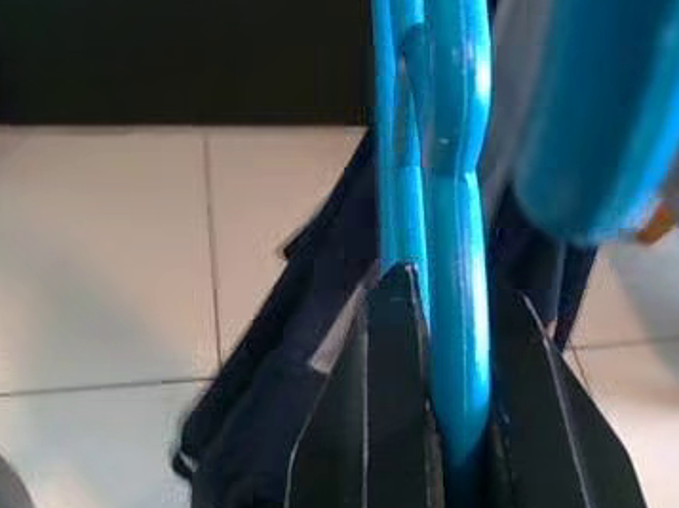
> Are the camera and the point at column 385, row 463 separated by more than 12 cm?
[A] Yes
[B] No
B
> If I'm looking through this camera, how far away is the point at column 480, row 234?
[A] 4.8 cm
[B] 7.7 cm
B
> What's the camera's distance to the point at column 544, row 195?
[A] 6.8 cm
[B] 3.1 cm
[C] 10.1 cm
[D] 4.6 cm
A
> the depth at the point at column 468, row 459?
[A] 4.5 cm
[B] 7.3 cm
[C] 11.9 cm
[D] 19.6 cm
B
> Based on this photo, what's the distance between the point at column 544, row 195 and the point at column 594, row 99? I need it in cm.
1.1 cm
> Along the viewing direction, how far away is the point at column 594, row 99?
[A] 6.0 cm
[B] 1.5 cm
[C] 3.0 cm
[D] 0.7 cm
A
